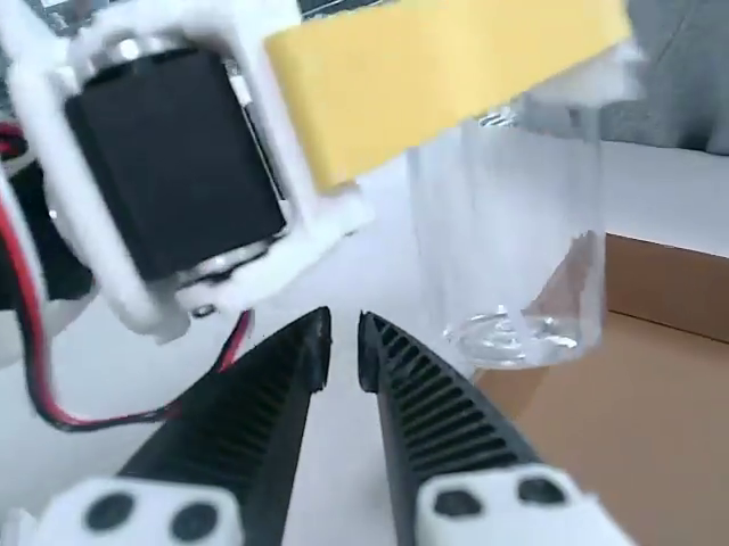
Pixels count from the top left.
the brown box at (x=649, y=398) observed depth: 0.282 m
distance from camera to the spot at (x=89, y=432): 0.363 m
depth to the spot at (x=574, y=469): 0.257 m
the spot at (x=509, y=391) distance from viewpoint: 0.309 m
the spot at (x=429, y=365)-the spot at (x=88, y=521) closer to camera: the spot at (x=88, y=521)
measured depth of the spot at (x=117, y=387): 0.411 m
